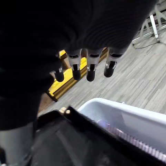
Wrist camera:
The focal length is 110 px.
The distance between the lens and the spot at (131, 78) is 1163 mm.
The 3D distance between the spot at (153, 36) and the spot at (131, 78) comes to 928 mm.
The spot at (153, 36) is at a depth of 1649 mm.
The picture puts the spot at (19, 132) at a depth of 85 mm.
